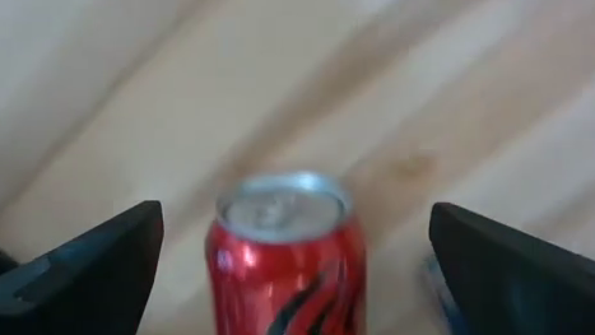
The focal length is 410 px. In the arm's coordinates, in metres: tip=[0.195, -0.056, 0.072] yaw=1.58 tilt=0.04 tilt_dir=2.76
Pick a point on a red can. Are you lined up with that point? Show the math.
Red can: at (286, 250)
Going straight down, the gripper lands at: (279, 132)
Offset right in the image ≈ -0.001 m
Offset up in the image ≈ -0.025 m
Image right, in the arm's axes = (cos(yaw), sin(yaw)) = (cos(1.58), sin(1.58)) = (-0.009, 1.000)
Image up, in the arm's axes = (-sin(yaw), cos(yaw)) = (-1.000, -0.009)
Move = offset right · image right + offset up · image up = -0.001 · (-0.009, 1.000) + (-0.025) · (-1.000, -0.009) = (0.025, -0.001) m
Goal = tip + move = (0.195, -0.056) + (0.025, -0.001) = (0.220, -0.057) m
Distance to move = √(0.025² + (-0.001)²) = 0.025 m
Lined up (within 0.02 m)? 0.025 ≥ 0.02, so no
